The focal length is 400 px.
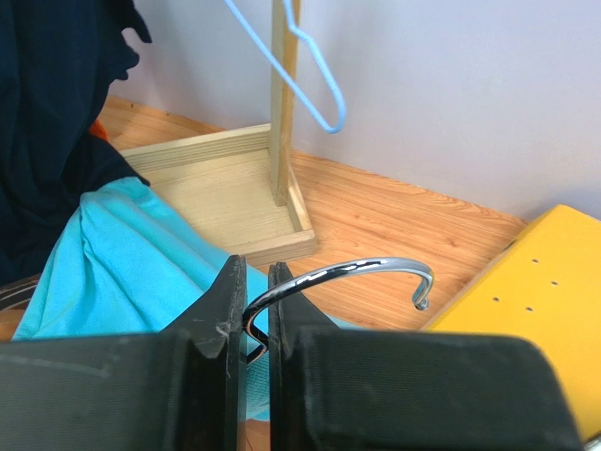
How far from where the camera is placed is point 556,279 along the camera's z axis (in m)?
0.522

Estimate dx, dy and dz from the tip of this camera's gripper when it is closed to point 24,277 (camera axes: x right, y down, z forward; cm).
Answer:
(-30.8, 4.4, 29.2)

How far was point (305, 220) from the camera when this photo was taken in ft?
1.941

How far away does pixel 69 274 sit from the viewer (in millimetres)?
403

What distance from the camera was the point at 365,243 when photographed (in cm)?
63.8

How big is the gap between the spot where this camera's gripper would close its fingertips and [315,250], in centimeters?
47.8

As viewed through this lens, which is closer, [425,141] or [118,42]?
[118,42]

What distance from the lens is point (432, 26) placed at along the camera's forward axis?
48.8 centimetres

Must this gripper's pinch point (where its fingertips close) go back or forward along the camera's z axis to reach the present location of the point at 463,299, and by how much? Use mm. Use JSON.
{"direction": "forward", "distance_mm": 363}

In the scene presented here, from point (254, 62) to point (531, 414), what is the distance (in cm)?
64.1

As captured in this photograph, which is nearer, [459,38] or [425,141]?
[459,38]

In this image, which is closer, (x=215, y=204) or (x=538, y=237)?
(x=538, y=237)

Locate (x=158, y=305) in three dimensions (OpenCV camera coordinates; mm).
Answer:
(-141, 80, 389)

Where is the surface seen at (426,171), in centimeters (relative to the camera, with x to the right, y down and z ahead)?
(20.2, -8.7, 67.6)

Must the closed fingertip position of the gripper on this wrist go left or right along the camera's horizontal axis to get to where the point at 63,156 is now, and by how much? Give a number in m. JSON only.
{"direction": "left", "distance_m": 0.288}

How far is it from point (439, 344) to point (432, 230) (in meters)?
0.654

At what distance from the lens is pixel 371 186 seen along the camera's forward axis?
699mm

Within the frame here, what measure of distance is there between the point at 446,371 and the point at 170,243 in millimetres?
473

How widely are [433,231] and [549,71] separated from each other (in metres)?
0.263

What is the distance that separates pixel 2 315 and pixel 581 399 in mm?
650

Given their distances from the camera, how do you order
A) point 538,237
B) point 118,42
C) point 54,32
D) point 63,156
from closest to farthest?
point 54,32, point 63,156, point 118,42, point 538,237

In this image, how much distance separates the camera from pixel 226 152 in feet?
2.292

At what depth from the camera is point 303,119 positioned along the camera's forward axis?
2.197 feet

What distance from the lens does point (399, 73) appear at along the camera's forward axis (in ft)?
1.803

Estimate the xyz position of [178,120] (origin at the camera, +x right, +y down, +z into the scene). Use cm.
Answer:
(-23.4, -20.1, 75.3)

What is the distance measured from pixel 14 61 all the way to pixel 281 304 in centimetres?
43.0

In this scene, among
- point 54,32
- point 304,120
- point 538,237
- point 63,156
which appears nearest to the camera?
point 54,32
